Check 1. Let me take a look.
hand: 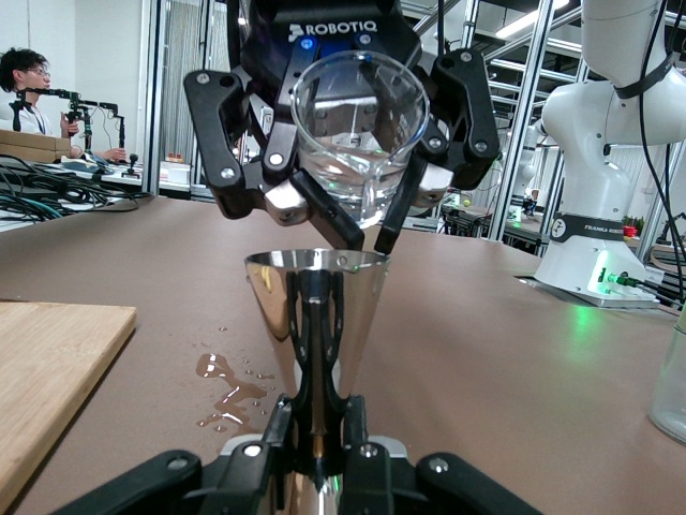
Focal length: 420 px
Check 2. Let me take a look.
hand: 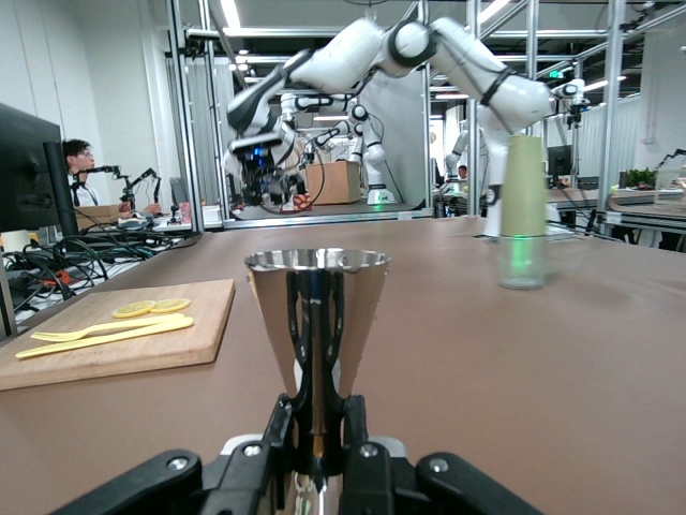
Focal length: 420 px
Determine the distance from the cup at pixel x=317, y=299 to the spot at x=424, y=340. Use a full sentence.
A straight line from the cup at pixel x=317, y=299 to the spot at x=424, y=340 would be 37.0 cm long.
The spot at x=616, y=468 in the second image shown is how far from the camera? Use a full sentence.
The photo places the spot at x=616, y=468 in the second image shown at a depth of 25.0 cm.
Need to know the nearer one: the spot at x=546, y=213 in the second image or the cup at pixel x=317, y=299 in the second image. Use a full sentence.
Comparing the spot at x=546, y=213 in the second image with the cup at pixel x=317, y=299 in the second image, the nearer to the camera is the cup at pixel x=317, y=299 in the second image.
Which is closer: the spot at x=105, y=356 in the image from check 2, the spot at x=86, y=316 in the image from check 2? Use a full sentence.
Checking the spot at x=105, y=356 in the image from check 2 against the spot at x=86, y=316 in the image from check 2, the one with less depth is the spot at x=105, y=356 in the image from check 2.
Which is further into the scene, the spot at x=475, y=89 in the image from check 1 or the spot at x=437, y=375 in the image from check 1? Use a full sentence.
Between the spot at x=475, y=89 in the image from check 1 and the spot at x=437, y=375 in the image from check 1, the more distant from the lens is the spot at x=437, y=375 in the image from check 1.
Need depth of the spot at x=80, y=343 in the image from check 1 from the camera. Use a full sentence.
Relative to the camera, the spot at x=80, y=343 in the image from check 1 sits at a depth of 29.8 cm.
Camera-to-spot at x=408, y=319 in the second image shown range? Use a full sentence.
In camera coordinates, the spot at x=408, y=319 in the second image shown has a depth of 54.2 cm.
